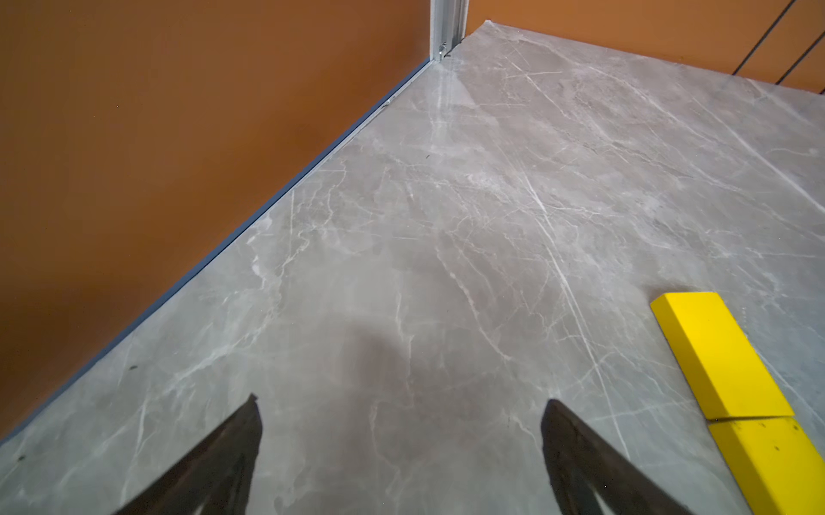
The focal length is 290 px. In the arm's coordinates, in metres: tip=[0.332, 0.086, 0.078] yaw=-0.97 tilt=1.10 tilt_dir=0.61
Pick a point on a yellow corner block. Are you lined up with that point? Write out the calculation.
Yellow corner block: pixel (731, 383)
Spot straight below the gripper: (406, 438)
Offset right in the picture ≈ 0.160 m
Offset up in the picture ≈ 0.019 m
Picture right, in the arm's axes = (cos(yaw), sin(yaw)) = (cos(-0.97), sin(-0.97)) = (0.565, -0.825)
Picture up, in the arm's axes = (-sin(yaw), cos(yaw)) = (0.825, 0.565)
Move = offset right × picture right + offset up × picture up = 0.160 × (0.565, -0.825) + 0.019 × (0.825, 0.565) = (0.106, -0.121) m
Target = tip + move = (0.332, 0.086) + (0.106, -0.121) = (0.438, -0.035) m
Distance to move = √(0.106² + (-0.121)²) = 0.161 m
Lined up (within 0.02 m)? 0.161 ≥ 0.02, so no
